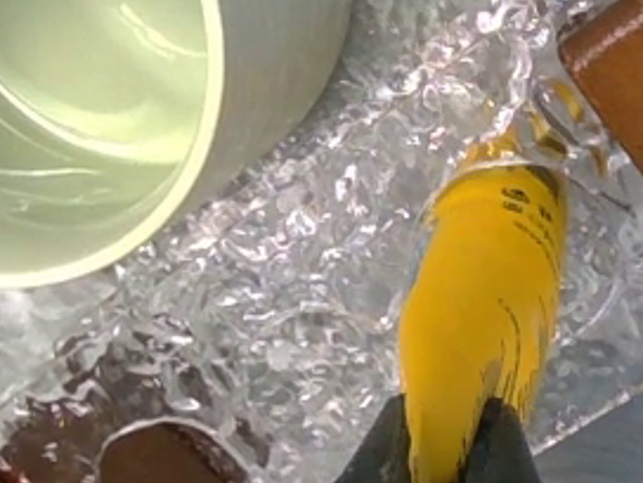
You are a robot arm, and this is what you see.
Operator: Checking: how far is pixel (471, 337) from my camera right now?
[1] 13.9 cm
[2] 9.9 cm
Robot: [1]
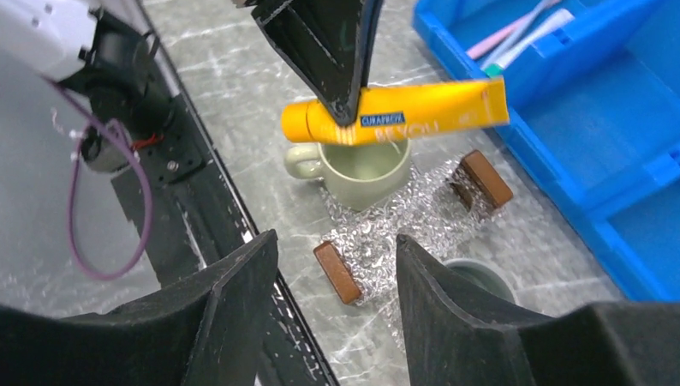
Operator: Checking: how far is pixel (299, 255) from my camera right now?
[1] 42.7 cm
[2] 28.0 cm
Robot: [1]
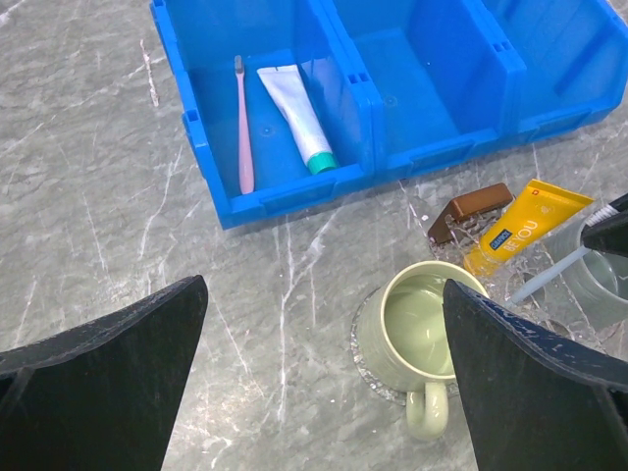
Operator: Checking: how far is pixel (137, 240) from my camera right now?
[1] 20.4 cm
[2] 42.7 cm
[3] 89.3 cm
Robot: [2]
